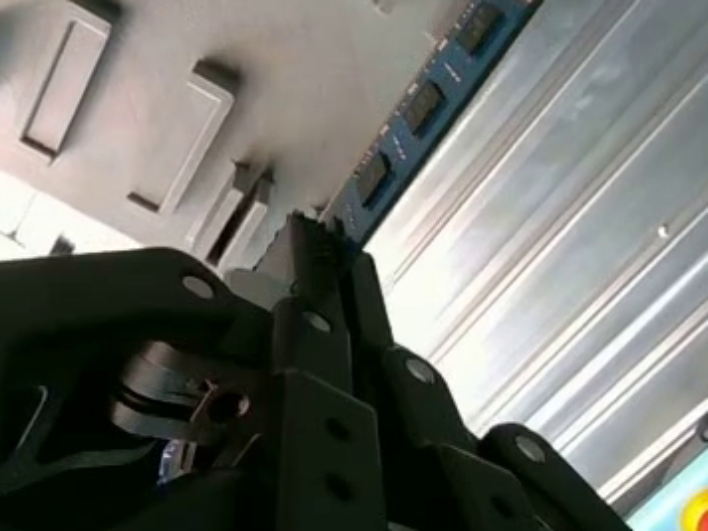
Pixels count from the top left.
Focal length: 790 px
<question>Give me the depth of pixel <275, 522>. Answer in a sentence.</question>
<answer>In this image, the depth of pixel <275, 522> is roughly 7.6 centimetres.</answer>
<question>Which one is farther, camera-wise: pixel <635, 82> or pixel <537, 418>? Answer in a sentence.</question>
<answer>Measured from the camera, the farther of pixel <635, 82> and pixel <537, 418> is pixel <537, 418>.</answer>
<question>How far is pixel <631, 249> from me, looking through this camera? Answer in a sentence.</question>
<answer>Relative to the camera, pixel <631, 249> sits at a depth of 33.0 centimetres.</answer>
<question>Not the pixel distance, the real one: how far is pixel <635, 82> from pixel <275, 522>? Answer in a sentence.</question>
<answer>Taking depth into account, pixel <635, 82> and pixel <275, 522> are 26.5 centimetres apart.</answer>
<question>Distance of pixel <537, 418> relative to pixel <667, 177>? Answer in a sentence.</question>
<answer>Pixel <667, 177> and pixel <537, 418> are 11.8 centimetres apart.</answer>
<question>Guess how far pixel <46, 500> is from the lens. Answer in a sentence.</question>
<answer>The distance between the lens and pixel <46, 500> is 9.4 centimetres.</answer>
<question>What is the distance between the camera and pixel <667, 177>? Answer in a sentence.</question>
<answer>Looking through the camera, pixel <667, 177> is about 31.7 centimetres away.</answer>
<question>What is the distance between pixel <689, 193> and pixel <631, 249>, measured point to point? Answer in a sentence.</question>
<answer>The segment joining pixel <689, 193> and pixel <631, 249> has a length of 2.9 centimetres.</answer>
